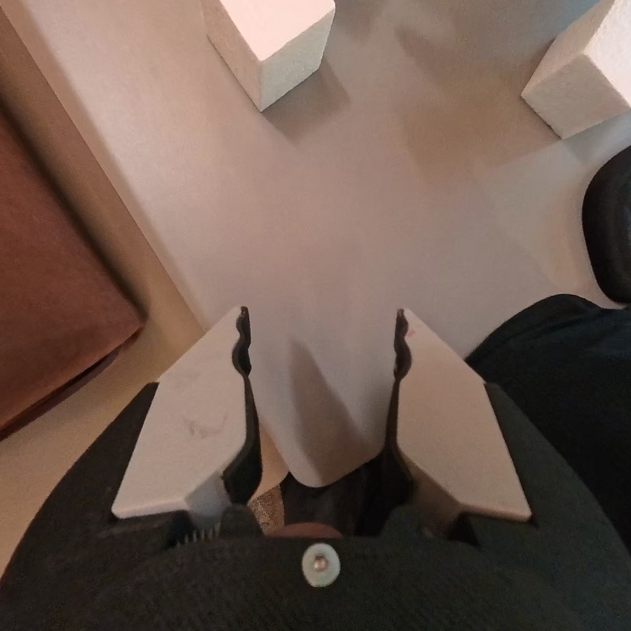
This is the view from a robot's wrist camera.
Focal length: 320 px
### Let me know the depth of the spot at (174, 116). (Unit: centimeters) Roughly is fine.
21 centimeters.

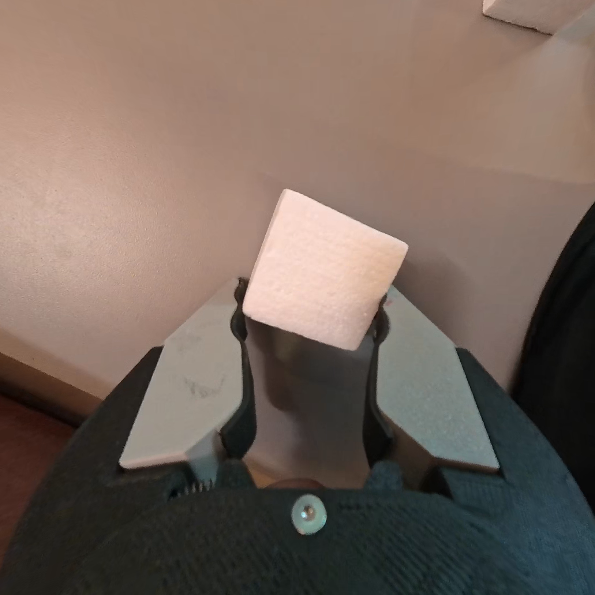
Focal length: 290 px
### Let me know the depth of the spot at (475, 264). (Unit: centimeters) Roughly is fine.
18 centimeters.

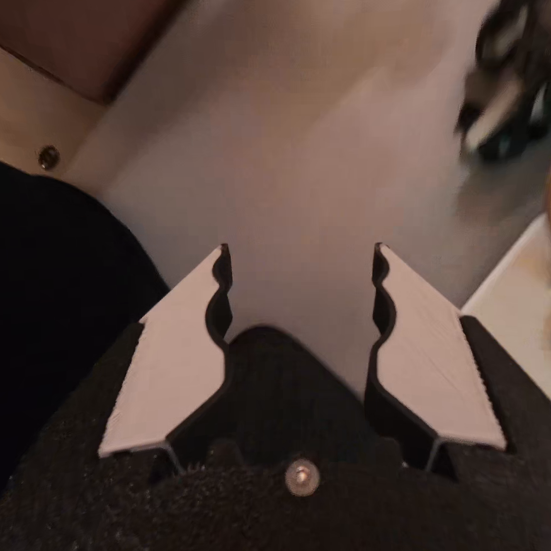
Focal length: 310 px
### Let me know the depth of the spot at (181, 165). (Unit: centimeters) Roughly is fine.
37 centimeters.

